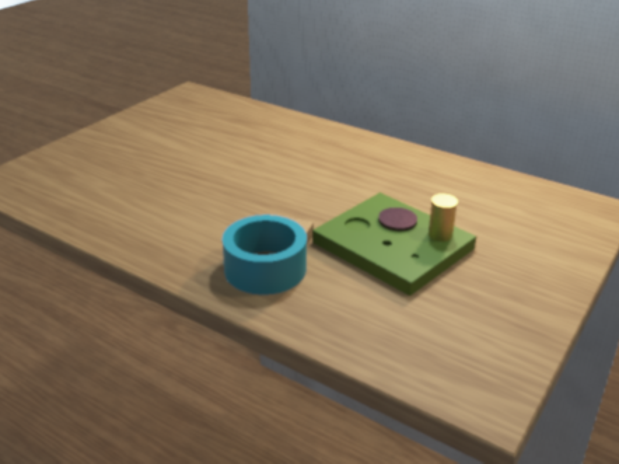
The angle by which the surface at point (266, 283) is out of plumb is 0°.
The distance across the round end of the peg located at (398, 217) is 2.0 inches.
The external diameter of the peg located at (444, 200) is 1.2 inches.
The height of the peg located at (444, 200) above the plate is 2.0 inches.
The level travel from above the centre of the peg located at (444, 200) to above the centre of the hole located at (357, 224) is 4.3 inches.
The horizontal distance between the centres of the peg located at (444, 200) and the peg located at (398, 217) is 2.4 inches.
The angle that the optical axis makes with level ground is 33°.
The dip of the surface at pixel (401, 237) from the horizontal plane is 2°.
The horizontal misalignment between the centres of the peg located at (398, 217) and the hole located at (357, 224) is 2.1 inches.
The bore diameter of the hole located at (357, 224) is 1.3 inches.
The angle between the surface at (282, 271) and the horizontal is 90°.
